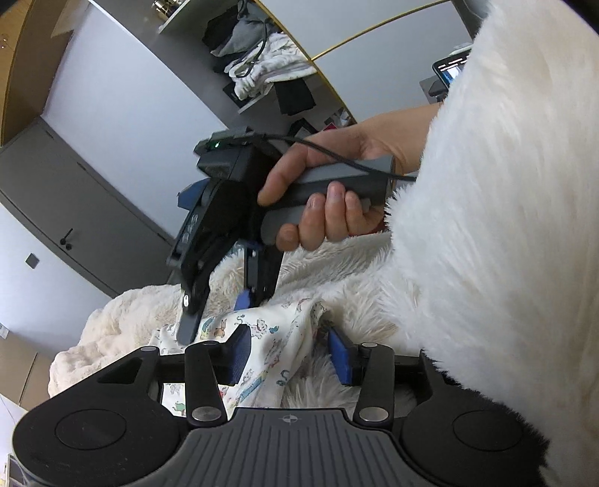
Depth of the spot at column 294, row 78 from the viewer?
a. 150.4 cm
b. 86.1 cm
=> b.
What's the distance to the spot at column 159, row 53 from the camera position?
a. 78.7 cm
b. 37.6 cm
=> a.
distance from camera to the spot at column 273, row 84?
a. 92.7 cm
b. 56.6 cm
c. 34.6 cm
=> a.
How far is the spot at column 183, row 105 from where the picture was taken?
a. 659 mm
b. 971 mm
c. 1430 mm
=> c.
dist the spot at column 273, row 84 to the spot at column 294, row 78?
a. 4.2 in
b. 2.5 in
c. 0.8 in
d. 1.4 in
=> a.
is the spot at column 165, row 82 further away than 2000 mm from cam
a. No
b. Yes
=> a.
